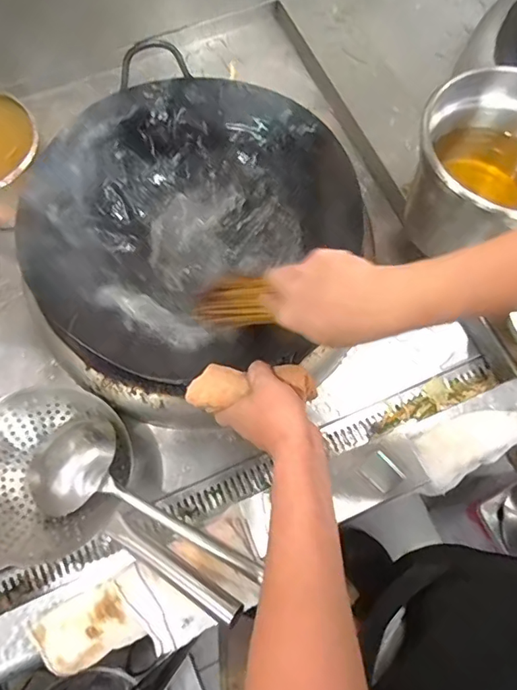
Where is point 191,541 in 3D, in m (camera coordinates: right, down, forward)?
(-0.085, 0.250, 0.639)

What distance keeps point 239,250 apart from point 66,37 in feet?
3.261

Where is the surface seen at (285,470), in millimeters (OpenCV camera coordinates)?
(23, 108, 432)

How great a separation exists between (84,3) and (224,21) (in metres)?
0.457

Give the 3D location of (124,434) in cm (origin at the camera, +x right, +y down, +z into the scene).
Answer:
(-19.0, 12.7, 71.3)

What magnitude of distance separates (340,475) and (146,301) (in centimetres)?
36.0

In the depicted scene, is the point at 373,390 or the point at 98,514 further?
the point at 373,390

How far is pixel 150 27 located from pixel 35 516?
1158 mm

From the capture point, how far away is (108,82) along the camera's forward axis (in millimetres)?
955

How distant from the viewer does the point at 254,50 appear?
1.049 m

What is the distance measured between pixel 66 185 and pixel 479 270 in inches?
21.49

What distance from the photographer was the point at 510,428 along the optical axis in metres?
0.728

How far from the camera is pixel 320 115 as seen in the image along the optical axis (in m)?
0.976

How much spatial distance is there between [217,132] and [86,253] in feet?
0.896

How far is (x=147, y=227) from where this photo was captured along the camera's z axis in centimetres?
76.1

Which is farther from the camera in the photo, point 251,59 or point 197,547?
point 251,59

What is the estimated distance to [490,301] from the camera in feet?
1.319

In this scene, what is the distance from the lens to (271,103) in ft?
2.395

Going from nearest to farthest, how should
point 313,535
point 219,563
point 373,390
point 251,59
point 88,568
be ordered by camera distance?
point 313,535 < point 219,563 < point 88,568 < point 373,390 < point 251,59

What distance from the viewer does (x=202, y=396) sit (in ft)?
1.751

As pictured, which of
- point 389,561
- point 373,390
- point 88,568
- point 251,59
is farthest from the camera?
point 389,561

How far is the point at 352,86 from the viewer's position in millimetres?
928

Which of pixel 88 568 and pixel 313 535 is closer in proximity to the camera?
pixel 313 535
